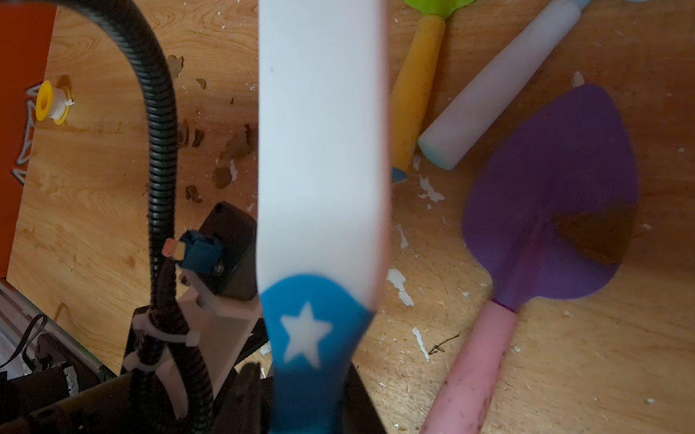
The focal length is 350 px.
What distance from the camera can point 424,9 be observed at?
0.24 meters

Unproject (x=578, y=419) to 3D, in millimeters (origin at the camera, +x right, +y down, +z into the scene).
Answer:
(112, 92, 201)

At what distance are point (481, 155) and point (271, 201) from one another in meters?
0.19

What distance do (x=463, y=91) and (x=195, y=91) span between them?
267mm

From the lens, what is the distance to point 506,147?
21.0cm

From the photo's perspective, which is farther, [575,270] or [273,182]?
[575,270]

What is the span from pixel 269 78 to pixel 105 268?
0.44 meters

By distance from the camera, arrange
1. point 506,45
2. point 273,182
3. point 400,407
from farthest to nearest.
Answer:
point 400,407 → point 506,45 → point 273,182

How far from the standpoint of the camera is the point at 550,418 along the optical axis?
206 mm

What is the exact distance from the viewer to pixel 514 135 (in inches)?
8.15

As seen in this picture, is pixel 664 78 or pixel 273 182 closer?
pixel 273 182

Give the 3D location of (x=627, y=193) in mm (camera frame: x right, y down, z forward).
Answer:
(130, -12, 185)

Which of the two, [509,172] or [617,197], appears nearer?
[617,197]

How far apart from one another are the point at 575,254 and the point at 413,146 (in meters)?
0.10

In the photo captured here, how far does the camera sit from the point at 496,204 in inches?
8.43

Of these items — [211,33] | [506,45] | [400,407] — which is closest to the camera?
[506,45]

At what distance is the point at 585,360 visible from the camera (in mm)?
200

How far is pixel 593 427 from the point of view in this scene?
0.651 ft

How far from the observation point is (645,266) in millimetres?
192

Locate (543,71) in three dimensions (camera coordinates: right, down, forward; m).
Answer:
(0.111, -0.079, 0.212)

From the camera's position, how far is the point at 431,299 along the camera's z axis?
0.23 m

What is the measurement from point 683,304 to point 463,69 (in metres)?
0.15

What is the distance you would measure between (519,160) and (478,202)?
0.03 meters
